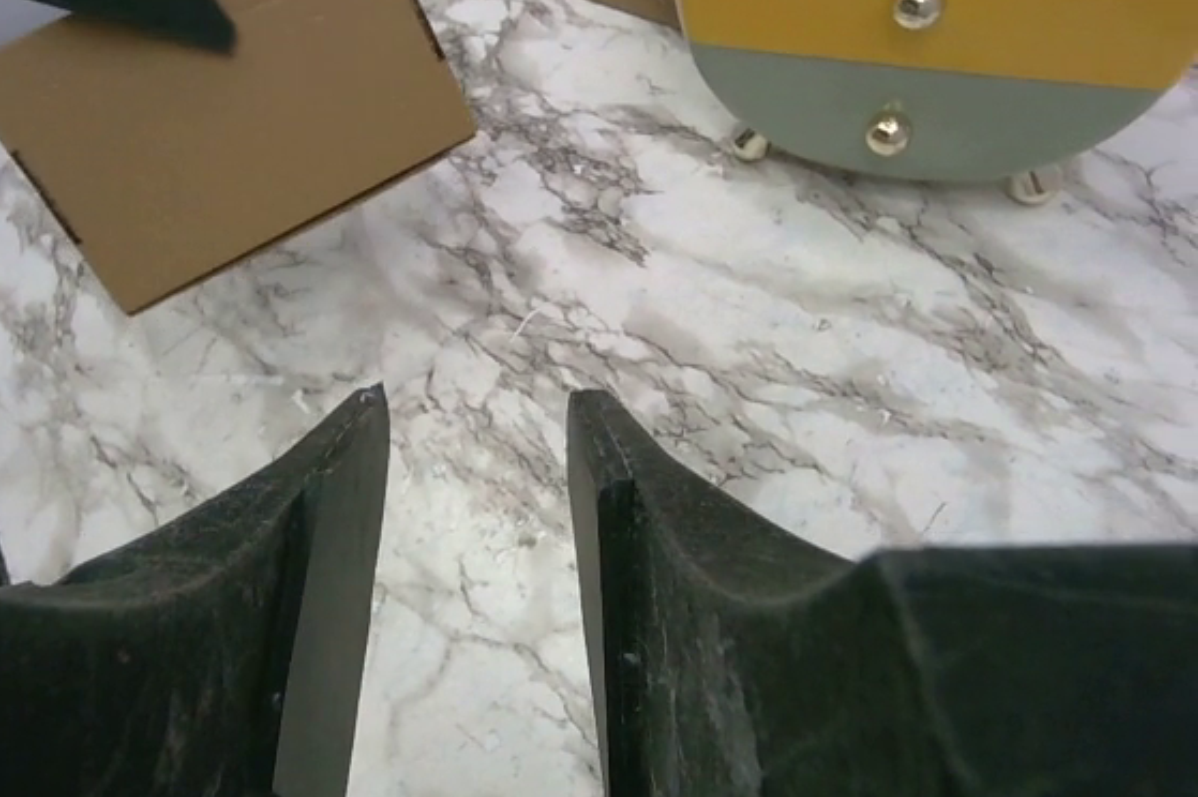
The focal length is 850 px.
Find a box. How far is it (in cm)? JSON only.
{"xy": [176, 159], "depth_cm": 39.1}
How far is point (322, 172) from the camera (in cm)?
41.3
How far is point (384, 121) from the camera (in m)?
0.415
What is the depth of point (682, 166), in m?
0.524
